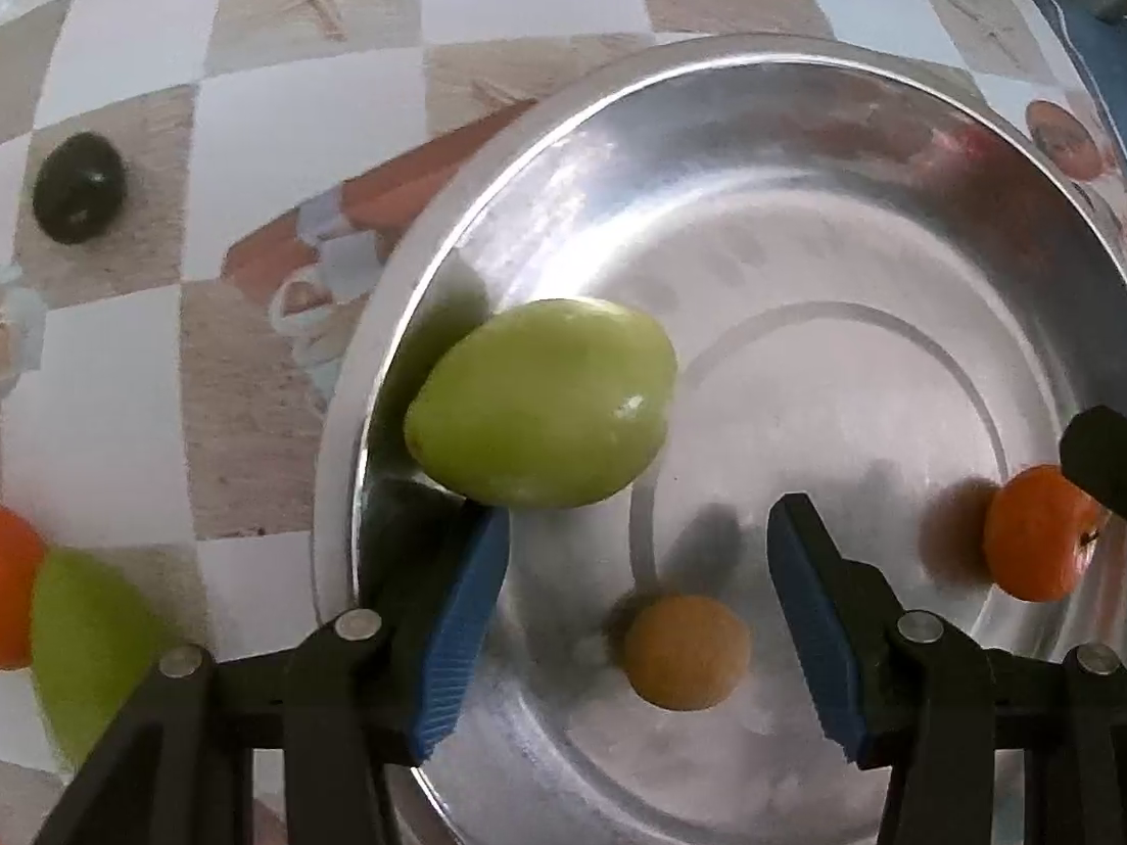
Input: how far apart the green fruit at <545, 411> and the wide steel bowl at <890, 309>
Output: 111 mm
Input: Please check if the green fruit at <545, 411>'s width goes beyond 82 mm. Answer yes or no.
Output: no
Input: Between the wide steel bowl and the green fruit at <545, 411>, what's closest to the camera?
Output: the green fruit
